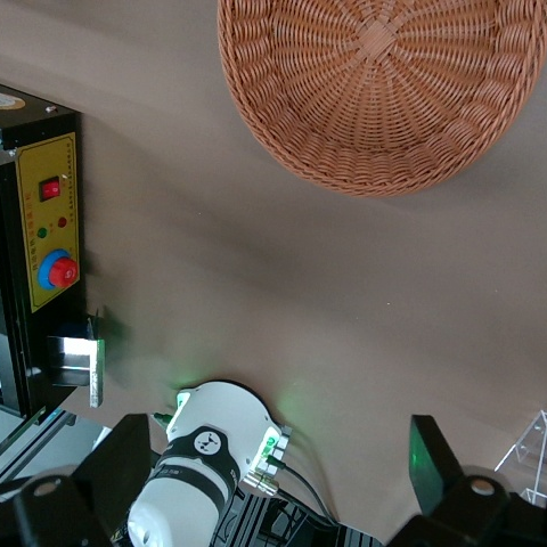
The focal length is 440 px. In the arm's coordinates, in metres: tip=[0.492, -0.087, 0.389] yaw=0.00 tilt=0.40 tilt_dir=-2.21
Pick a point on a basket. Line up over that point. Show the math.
Basket: at (375, 97)
Where the gripper would land: (383, 180)
Offset right in the picture: about -0.016 m
Offset up in the picture: about 0.076 m
Picture right, in the arm's axes = (cos(yaw), sin(yaw)) = (cos(0.00), sin(0.00)) = (1.000, 0.000)
Picture up, in the arm's axes = (-sin(yaw), cos(yaw)) = (0.000, 1.000)
Move = offset right * picture right + offset up * picture up = -0.016 * (1.000, 0.000) + 0.076 * (0.000, 1.000) = (-0.016, 0.076) m
Target = tip + move = (0.492, -0.087) + (-0.016, 0.076) = (0.476, -0.011) m
Distance to move = sqrt((-0.016)^2 + 0.076^2) = 0.078 m
Lined up to begin with (within 0.02 m)? 0.078 >= 0.02, so no
